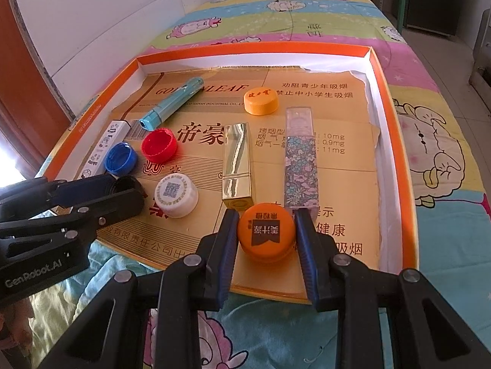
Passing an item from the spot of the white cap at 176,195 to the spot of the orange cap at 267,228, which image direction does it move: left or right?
Right.
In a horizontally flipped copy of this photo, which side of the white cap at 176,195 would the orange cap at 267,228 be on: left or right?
Left.
